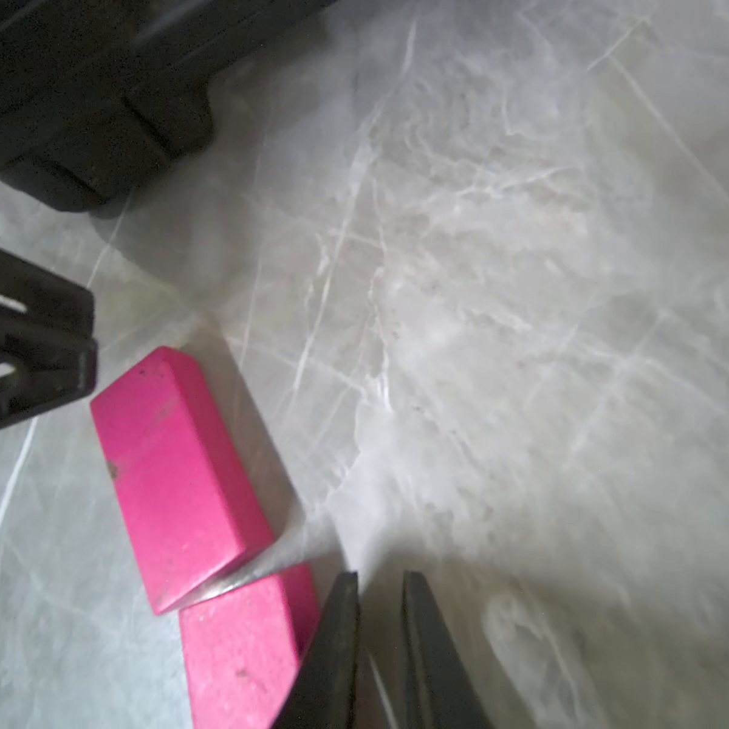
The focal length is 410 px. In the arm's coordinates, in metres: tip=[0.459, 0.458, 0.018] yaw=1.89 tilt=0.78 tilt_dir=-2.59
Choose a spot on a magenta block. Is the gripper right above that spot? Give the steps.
Magenta block: at (191, 509)
Going straight down, the gripper lands at: (387, 592)
Gap right in the picture ≈ -0.048 m
Gap up in the picture ≈ 0.017 m
Picture right, in the arm's axes = (cos(yaw), sin(yaw)) = (cos(1.89), sin(1.89)) = (-0.314, 0.949)
Picture up, in the arm's axes = (-sin(yaw), cos(yaw)) = (-0.949, -0.314)
Move = gap right × picture right + gap up × picture up = -0.048 × (-0.314, 0.949) + 0.017 × (-0.949, -0.314) = (-0.001, -0.051) m
Goal = tip + move = (0.459, 0.458) + (-0.001, -0.051) = (0.458, 0.407) m
Distance to move = √((-0.001)² + (-0.051)²) = 0.051 m
Lined up (within 0.02 m)? 0.051 ≥ 0.02, so no
